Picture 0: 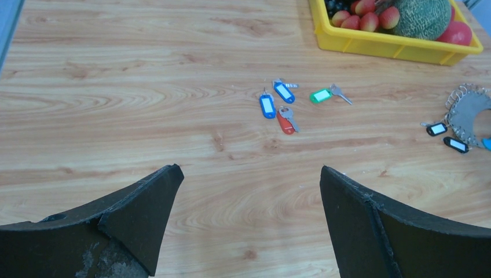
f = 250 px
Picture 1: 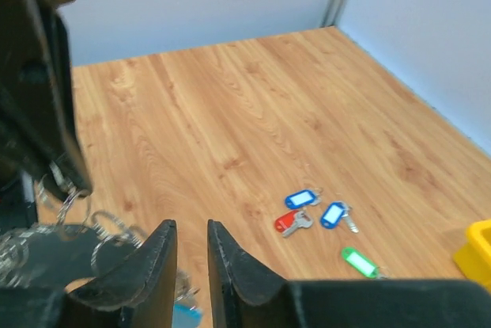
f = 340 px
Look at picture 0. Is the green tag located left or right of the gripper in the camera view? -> Right.
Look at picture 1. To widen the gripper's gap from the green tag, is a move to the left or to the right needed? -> Left.
